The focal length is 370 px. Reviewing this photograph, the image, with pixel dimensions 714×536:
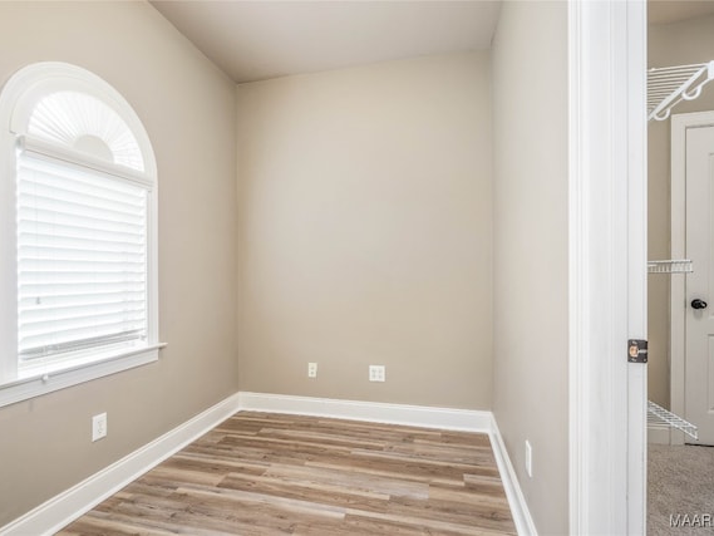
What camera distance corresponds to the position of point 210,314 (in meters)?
2.81

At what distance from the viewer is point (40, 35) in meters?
1.63

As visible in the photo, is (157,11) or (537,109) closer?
(537,109)

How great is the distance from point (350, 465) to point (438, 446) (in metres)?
0.65

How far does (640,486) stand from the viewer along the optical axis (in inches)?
41.1

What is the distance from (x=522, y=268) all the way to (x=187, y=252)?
84.0 inches

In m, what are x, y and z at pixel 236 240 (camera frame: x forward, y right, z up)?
(3.16, -1.04, 0.24)

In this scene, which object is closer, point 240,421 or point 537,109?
point 537,109

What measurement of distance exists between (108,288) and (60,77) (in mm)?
1046

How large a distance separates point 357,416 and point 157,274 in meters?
1.82

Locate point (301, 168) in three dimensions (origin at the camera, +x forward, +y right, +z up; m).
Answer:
(3.04, -0.46, 0.82)

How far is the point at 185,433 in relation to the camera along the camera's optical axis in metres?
2.51

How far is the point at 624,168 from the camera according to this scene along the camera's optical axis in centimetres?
103

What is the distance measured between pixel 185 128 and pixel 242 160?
66 cm

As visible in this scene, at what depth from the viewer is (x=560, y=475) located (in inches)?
48.6

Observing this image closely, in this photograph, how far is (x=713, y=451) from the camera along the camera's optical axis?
237 cm

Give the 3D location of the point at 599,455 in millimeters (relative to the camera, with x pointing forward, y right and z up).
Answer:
(1046, 675, -522)

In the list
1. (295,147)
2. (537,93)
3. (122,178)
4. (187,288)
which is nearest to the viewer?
(537,93)

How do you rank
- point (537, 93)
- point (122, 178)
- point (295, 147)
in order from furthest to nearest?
point (295, 147), point (122, 178), point (537, 93)

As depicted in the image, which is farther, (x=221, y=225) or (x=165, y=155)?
(x=221, y=225)

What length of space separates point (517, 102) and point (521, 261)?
2.64 feet

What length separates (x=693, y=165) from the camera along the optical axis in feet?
8.03

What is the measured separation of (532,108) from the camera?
1578 mm
